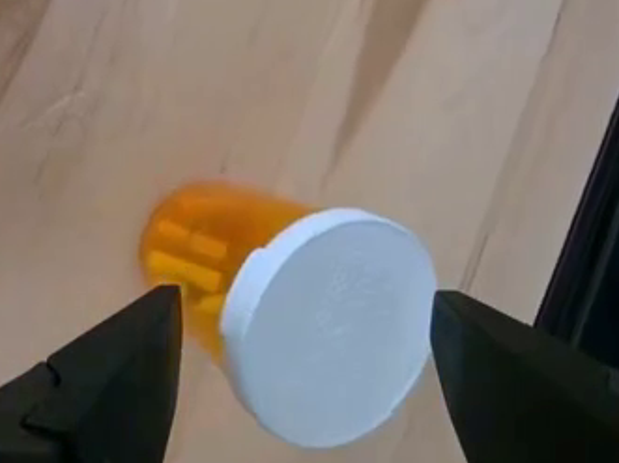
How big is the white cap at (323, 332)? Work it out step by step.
True size ≈ 4.5 cm
Edge pixels: (274, 432), (381, 218)
Size in pixels = √((381 − 274)² + (432 − 218)²) = 239 px
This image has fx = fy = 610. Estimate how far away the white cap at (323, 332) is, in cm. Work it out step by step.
Depth = focal length × true size ÷ size in pixels = 610 × 4.5 ÷ 239 = 11.5 cm
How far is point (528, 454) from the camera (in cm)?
7.6
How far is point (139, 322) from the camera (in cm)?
9.0
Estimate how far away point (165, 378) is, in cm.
9.5
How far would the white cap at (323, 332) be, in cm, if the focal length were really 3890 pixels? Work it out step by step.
Depth = focal length × true size ÷ size in pixels = 3890 × 4.5 ÷ 239 = 73.2 cm
